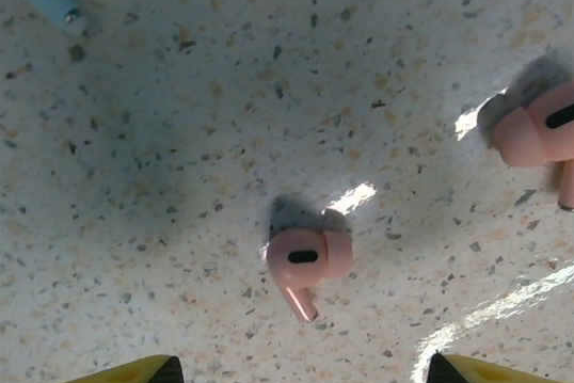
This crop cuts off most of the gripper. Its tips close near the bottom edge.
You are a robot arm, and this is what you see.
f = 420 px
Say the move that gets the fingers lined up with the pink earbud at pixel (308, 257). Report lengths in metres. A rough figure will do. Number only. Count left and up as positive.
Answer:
(0.00, 0.02)
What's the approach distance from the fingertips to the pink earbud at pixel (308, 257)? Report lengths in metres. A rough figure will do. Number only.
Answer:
0.02
